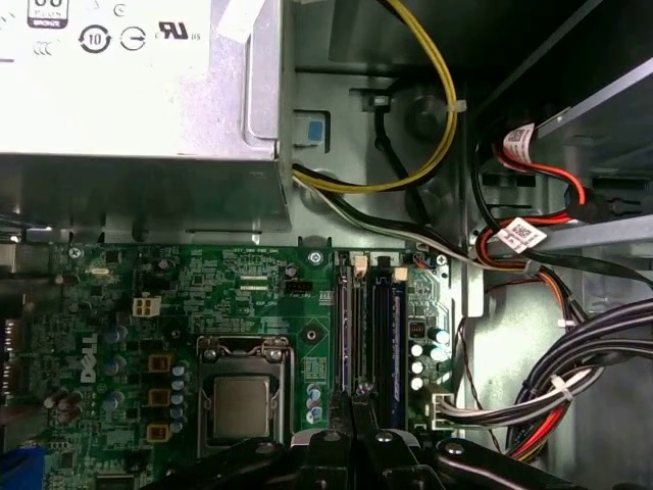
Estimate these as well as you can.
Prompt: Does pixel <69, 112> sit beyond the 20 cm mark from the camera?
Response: No.

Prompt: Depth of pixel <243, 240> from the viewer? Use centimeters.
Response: 23.3 cm.

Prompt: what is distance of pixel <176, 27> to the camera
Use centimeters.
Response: 9.0 cm.

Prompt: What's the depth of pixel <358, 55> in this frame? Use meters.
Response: 0.229 m.

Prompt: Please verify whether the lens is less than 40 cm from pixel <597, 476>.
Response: Yes.

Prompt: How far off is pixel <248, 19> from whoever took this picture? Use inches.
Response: 3.6 in.

